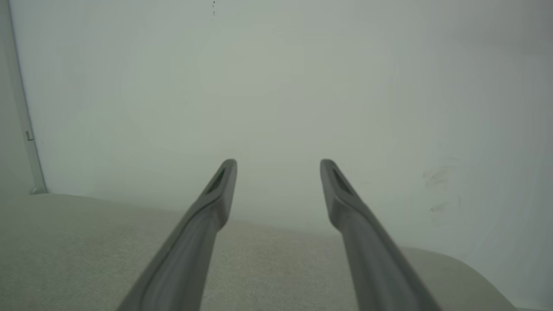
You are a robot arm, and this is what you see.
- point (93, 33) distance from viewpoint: 0.665 metres
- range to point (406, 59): 0.518 metres
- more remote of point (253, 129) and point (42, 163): point (42, 163)
